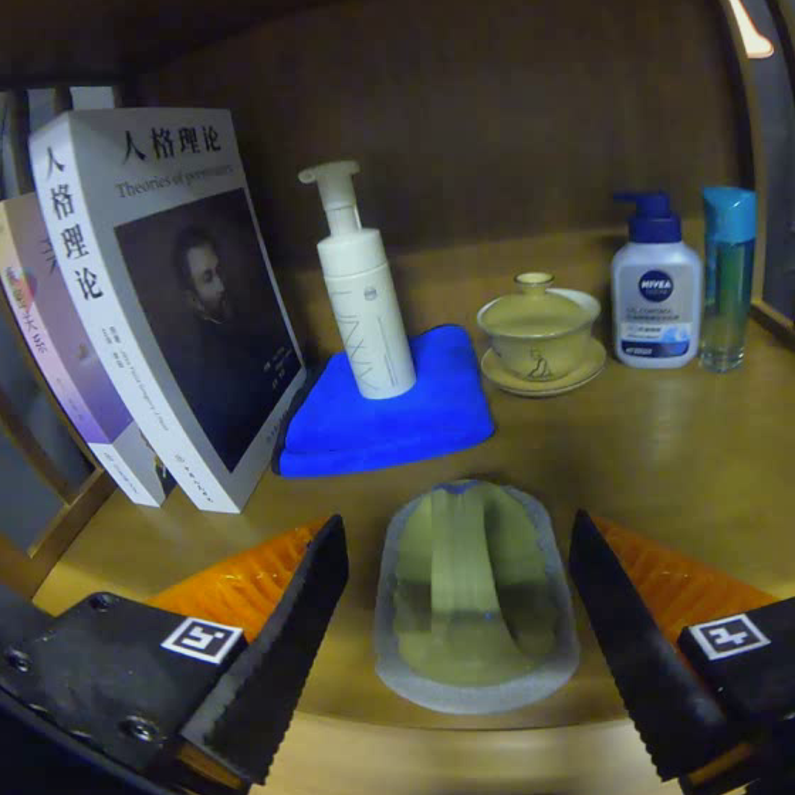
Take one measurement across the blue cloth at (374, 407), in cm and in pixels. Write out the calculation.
Real span ≈ 13.0 cm
Edges: (287, 431), (479, 380)
Span in the image = √((479 - 287)² + (431 - 380)²) = 199 px
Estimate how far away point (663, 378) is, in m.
0.31
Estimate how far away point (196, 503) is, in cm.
23.7
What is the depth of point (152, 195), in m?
0.20
